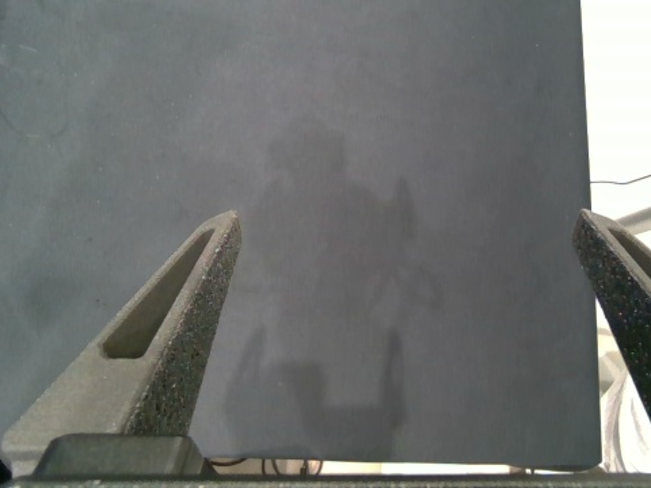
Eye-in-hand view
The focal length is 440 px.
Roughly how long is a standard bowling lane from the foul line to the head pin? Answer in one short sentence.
It is about 18.3 metres, or 60 feet, long.
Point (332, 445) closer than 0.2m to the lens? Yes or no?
no
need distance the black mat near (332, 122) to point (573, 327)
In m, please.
0.270m
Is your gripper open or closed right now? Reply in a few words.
It is open.
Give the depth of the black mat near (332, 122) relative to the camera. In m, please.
0.373m
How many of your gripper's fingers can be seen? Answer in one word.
Two
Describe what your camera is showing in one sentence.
A flat, dark grey surface with faint shadows or reflections on it fills most of the view, with speckled gripper fingers at the left and right and a bright background along the right edge.
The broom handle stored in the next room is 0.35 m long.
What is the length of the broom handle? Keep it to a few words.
0.35 m
